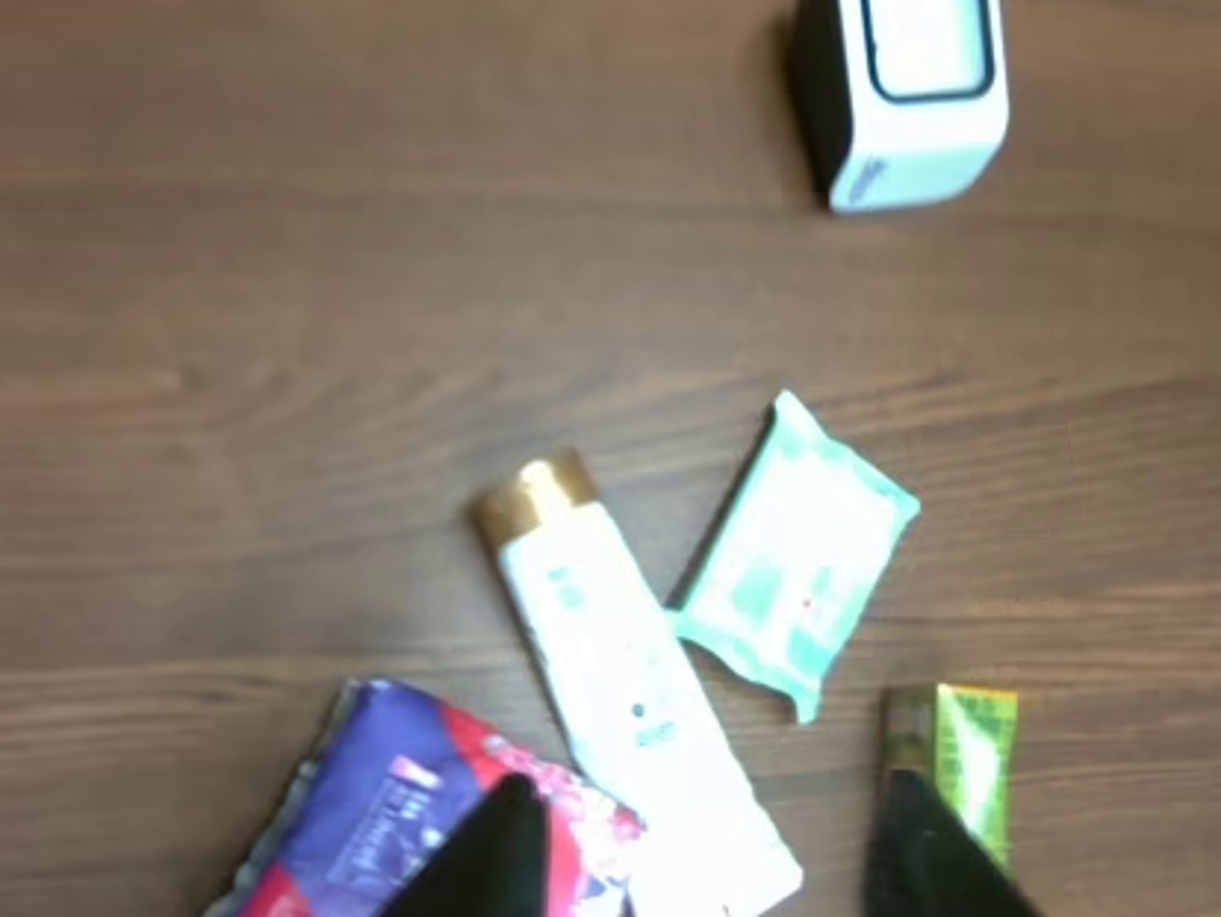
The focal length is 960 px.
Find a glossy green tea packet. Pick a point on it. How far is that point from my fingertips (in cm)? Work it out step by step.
Where the fingertips would meet: pixel (681, 826), depth ≈ 9.5 cm
Glossy green tea packet: pixel (821, 514), depth ≈ 44.7 cm
Ahead = object depth − fingertip depth = 44.7 − 9.5 = 35.2 cm
Right of the fingertips ≈ 6.2 cm
Down from the fingertips ≈ -2.1 cm
Straight-line distance = √(ahead² + right² + down²) = √(35.2² + 6.2² + (-2.1)²) = 35.8 cm
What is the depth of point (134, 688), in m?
0.375
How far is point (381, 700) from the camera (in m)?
0.350
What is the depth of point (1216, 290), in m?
0.569
